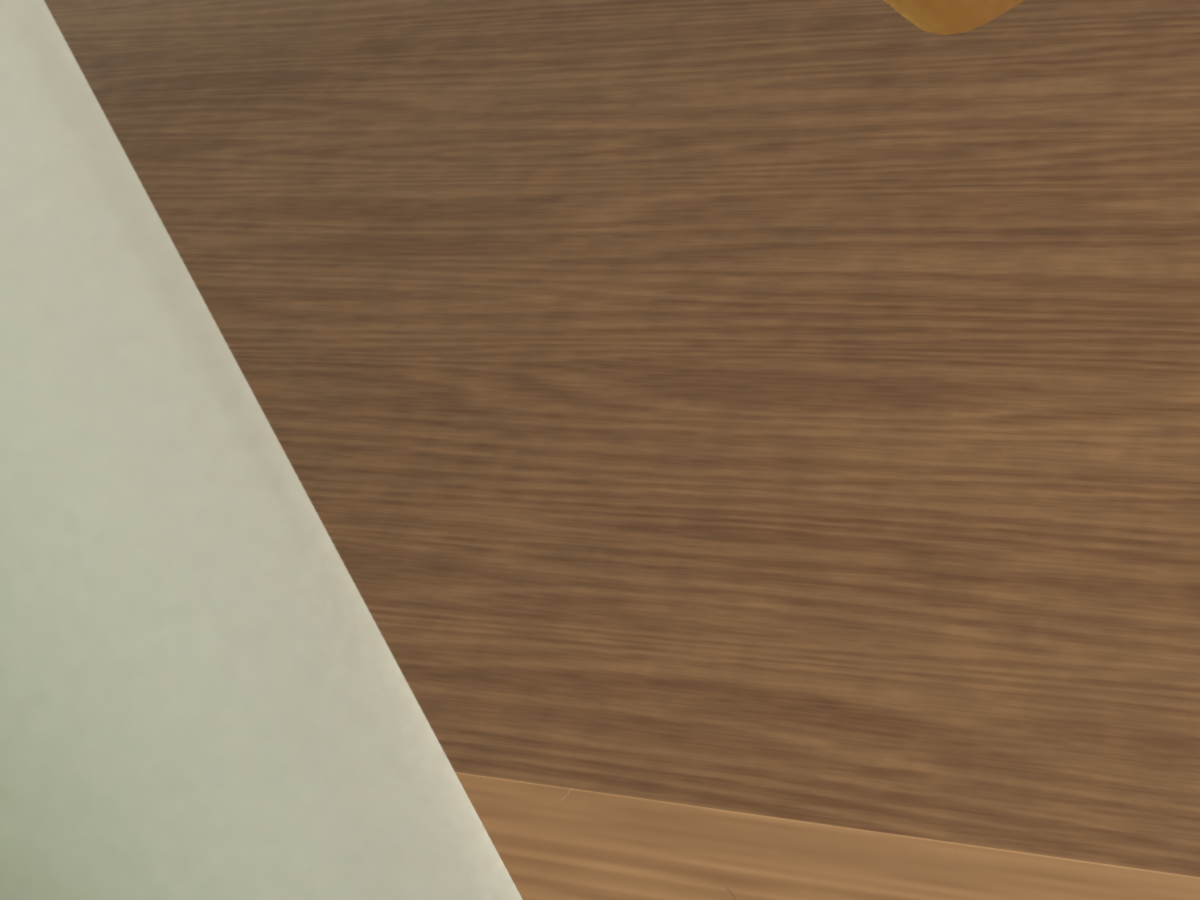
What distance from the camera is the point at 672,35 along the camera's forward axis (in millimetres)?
2719

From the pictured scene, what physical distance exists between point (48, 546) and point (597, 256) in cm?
222.9

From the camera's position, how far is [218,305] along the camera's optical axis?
2577mm

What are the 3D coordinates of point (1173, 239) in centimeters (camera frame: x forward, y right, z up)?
(212.3, 57.6, 21.1)

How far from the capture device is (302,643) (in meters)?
0.222

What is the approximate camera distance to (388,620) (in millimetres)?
2064

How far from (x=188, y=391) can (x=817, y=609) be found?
1.718m

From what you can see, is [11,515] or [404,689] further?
[404,689]

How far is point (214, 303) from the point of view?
2584mm

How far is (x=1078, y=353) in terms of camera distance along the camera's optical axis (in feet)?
6.701

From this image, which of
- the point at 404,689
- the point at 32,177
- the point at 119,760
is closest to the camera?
the point at 32,177

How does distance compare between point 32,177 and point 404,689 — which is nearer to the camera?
point 32,177

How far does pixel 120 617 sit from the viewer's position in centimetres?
19.9

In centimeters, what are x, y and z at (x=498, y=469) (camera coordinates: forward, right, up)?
(218.2, -10.5, -2.0)

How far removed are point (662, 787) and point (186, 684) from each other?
5.313 feet

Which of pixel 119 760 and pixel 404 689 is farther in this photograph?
pixel 404 689

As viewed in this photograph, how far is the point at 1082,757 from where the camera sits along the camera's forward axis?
1692mm

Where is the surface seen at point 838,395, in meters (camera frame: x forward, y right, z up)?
(2.105, 0.237, 0.054)

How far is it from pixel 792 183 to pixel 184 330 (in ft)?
7.300

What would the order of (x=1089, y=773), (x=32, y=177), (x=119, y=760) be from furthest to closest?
(x=1089, y=773), (x=119, y=760), (x=32, y=177)

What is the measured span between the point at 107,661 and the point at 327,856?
41 millimetres

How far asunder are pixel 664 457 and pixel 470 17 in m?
1.037

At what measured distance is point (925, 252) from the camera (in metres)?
2.230
